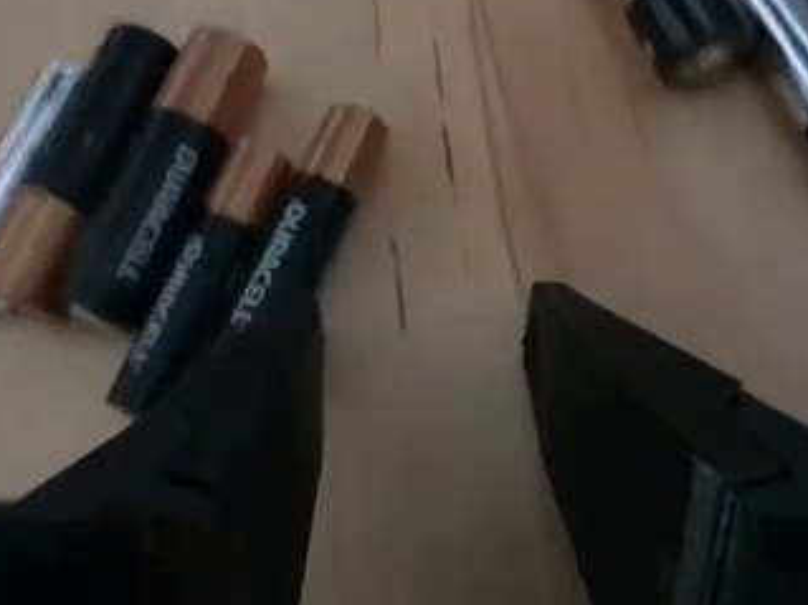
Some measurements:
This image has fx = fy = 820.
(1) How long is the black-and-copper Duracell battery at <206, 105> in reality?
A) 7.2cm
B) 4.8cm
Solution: B
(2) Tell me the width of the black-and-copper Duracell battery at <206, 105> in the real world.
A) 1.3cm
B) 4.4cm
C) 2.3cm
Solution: A
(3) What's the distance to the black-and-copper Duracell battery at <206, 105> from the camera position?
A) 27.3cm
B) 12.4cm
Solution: B
